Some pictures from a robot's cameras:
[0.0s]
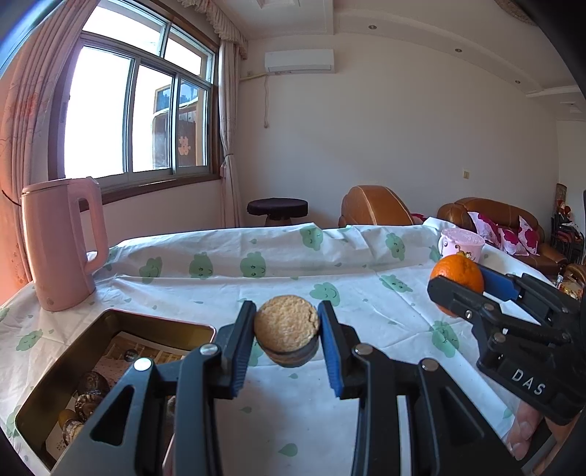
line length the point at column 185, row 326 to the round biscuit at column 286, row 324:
5.4 in
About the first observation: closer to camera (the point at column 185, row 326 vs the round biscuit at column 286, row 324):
the round biscuit at column 286, row 324
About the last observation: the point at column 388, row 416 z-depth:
1.8 in
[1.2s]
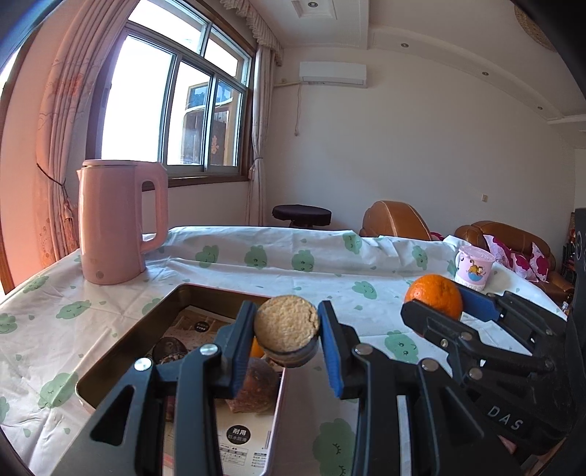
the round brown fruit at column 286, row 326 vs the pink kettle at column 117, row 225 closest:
the round brown fruit
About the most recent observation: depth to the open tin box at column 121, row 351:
5.8 in
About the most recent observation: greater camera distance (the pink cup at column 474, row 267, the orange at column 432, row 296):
the pink cup
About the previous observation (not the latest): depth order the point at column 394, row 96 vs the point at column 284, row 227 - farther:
the point at column 394, row 96
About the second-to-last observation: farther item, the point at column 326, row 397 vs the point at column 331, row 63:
the point at column 331, row 63
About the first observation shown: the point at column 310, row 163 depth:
92.9 in
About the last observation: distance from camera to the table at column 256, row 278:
15.2 in
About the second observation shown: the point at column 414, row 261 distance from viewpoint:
18.0 in
